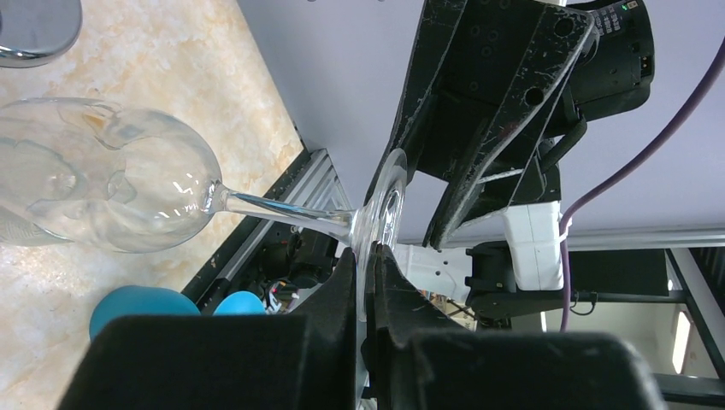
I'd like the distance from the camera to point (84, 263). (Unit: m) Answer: Seen from the camera, point (84, 263) lies at a depth of 0.378 meters.
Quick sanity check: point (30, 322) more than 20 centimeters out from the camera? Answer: Yes
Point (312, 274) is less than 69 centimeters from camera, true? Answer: Yes
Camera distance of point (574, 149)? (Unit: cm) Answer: In this image, the depth of point (574, 149) is roughly 67.6 centimeters.
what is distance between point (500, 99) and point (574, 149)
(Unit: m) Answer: The 3D distance between point (500, 99) and point (574, 149) comes to 0.585 meters.
